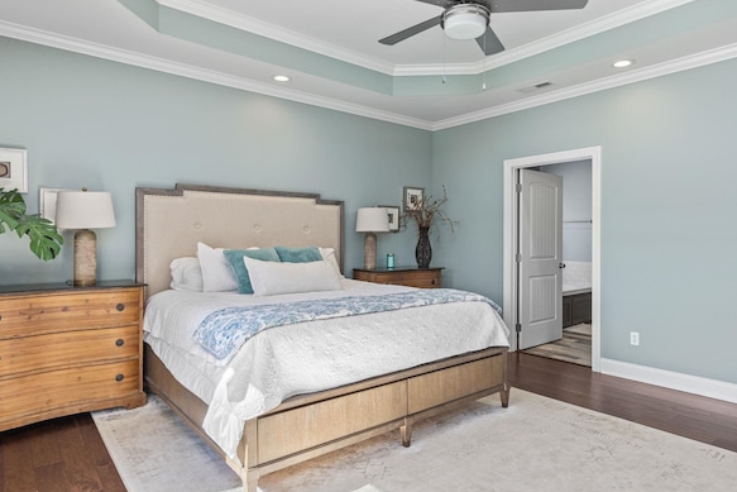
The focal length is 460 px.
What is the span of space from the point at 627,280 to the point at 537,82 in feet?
6.41

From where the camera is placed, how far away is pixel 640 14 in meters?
3.33

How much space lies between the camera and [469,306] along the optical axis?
3195 mm

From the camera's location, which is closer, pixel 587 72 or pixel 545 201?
pixel 587 72

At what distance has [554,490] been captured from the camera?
2.23 meters

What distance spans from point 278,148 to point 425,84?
1.60m

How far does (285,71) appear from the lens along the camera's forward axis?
4009 mm

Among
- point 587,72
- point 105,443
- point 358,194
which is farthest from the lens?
point 358,194

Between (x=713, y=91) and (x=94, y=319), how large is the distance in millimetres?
4813

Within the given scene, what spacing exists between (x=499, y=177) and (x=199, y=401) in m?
3.83

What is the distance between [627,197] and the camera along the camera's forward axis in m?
4.02

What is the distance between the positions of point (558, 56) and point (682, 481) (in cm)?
323

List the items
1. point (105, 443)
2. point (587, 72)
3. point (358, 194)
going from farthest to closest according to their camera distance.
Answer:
1. point (358, 194)
2. point (587, 72)
3. point (105, 443)

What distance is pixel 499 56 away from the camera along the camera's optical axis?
4.25 metres

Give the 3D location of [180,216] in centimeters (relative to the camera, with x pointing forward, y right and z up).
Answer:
(393, -158, 24)

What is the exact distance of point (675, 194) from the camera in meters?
3.73

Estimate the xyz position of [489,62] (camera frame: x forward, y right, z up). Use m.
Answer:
(4.38, 1.16, 1.75)

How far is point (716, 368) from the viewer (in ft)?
11.5

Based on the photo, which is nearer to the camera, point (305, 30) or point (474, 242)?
point (305, 30)

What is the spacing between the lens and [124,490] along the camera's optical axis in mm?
2279

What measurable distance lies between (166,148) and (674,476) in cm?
415

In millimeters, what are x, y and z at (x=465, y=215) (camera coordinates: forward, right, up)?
(5460, 1158, 361)
